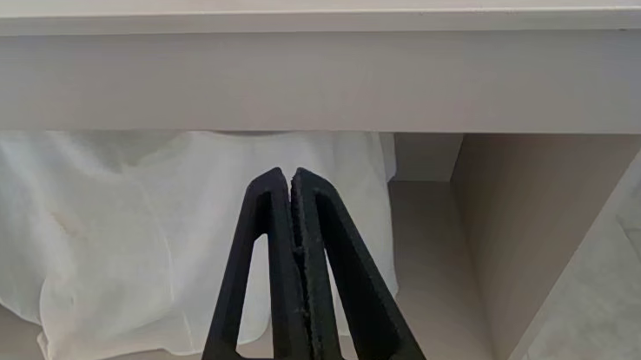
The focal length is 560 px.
<question>Which has the lower depth value, the point at (535, 67) or the point at (10, 226)?</question>
<answer>the point at (535, 67)</answer>
<question>The white cloth at pixel (136, 234) from the point at (578, 106), distance (inches)?</question>
<answer>18.2 inches</answer>
<question>nearer the camera? the white cloth at pixel (136, 234) or the point at (578, 106)</question>
<answer>the point at (578, 106)</answer>
<question>How far away does the point at (216, 173) sit from the point where this was shot (inches)?</question>
<answer>22.9 inches</answer>
